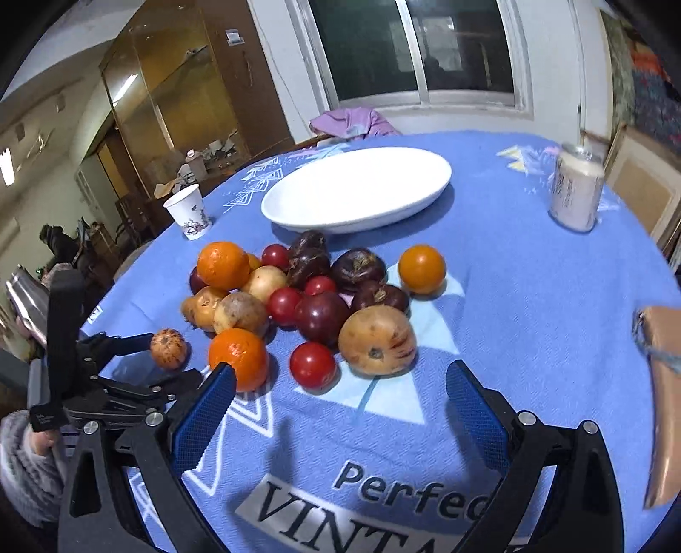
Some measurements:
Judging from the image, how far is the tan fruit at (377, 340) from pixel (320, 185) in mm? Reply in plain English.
330mm or so.
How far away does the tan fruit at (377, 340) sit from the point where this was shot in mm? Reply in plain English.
The depth is 145mm.
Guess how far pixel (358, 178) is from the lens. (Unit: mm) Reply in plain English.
Roughly 395mm from the viewpoint.
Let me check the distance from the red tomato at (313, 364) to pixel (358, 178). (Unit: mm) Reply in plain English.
approx 332mm
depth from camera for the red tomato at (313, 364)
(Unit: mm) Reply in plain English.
Maybe 156mm.
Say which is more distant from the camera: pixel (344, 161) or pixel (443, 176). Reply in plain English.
Pixel (344, 161).
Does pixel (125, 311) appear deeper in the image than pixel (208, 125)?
Nope
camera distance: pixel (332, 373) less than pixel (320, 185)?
Yep
